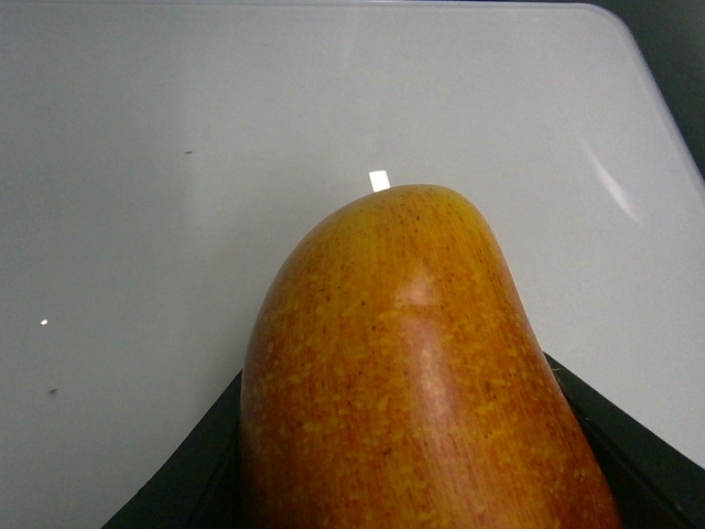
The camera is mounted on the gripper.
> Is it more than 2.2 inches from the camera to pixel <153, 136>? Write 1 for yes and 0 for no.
1
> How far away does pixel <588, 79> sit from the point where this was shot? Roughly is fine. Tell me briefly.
That's 7 inches.
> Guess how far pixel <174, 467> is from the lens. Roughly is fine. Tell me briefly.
I'd estimate 3 inches.
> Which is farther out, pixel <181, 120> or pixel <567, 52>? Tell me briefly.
That would be pixel <567, 52>.
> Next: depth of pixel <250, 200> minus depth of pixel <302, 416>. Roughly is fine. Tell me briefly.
by 3 inches
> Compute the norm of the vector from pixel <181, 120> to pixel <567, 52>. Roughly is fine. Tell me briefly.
6 inches
